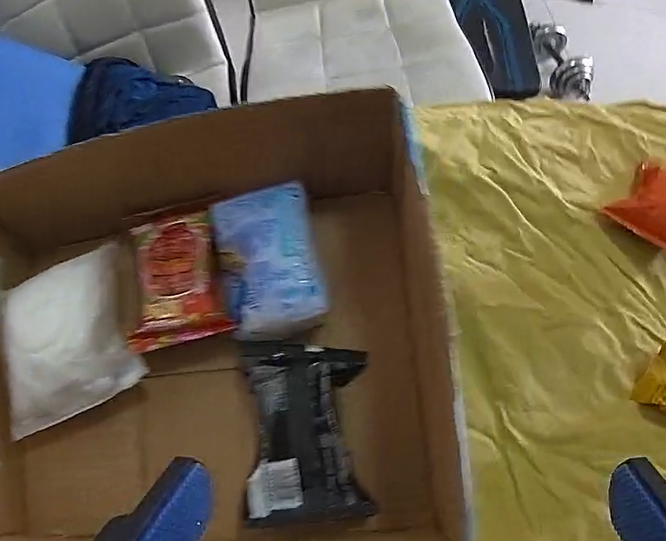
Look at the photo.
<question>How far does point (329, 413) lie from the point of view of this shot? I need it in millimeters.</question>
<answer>286 millimeters</answer>
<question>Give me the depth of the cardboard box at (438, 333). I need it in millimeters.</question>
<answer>235 millimeters</answer>
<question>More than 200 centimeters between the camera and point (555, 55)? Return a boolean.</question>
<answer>false</answer>
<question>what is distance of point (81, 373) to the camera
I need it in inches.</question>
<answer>11.7 inches</answer>
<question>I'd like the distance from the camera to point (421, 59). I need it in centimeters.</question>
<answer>83.2 centimeters</answer>
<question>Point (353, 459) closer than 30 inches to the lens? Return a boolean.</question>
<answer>true</answer>
